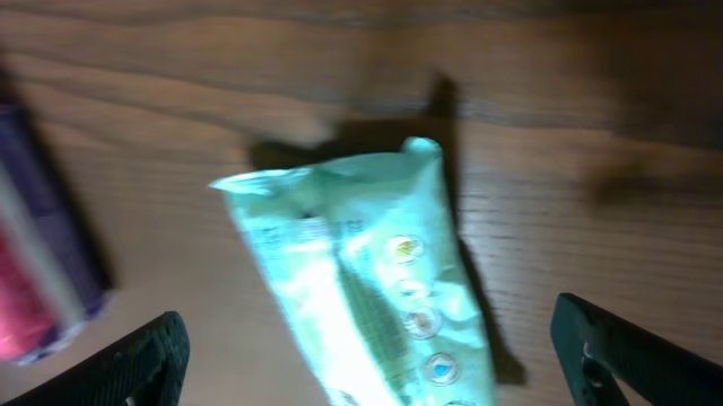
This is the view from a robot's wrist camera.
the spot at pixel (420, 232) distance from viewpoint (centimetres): 11.3
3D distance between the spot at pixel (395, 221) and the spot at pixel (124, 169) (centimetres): 13.7
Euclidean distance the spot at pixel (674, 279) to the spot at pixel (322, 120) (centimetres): 12.6
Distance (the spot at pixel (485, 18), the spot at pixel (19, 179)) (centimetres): 21.2
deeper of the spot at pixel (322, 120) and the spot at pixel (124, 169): spot at pixel (124, 169)
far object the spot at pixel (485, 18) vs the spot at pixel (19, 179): spot at pixel (19, 179)
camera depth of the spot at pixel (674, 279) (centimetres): 11.5
